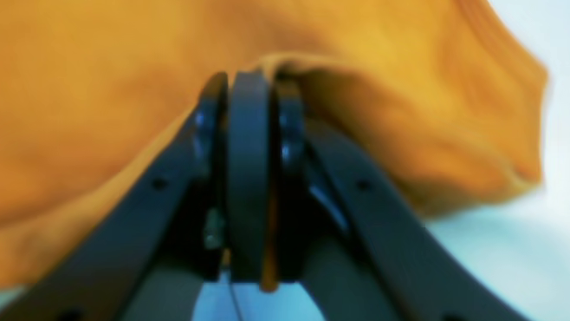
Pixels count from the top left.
- 3D dist the spot at 93,296 to the spot at 424,304: 4.2 centimetres
- farther target (the spot at 424,304, the spot at 116,46): the spot at 116,46
- relative depth the spot at 211,24 wrt the spot at 245,155: 9.8 centimetres
- 3D dist the spot at 143,284 to the spot at 211,24: 14.3 centimetres
- the spot at 417,295 distance to camera: 6.2 centimetres
- range to the spot at 143,284: 6.4 centimetres
- the spot at 93,296 depth (from camera): 6.0 centimetres
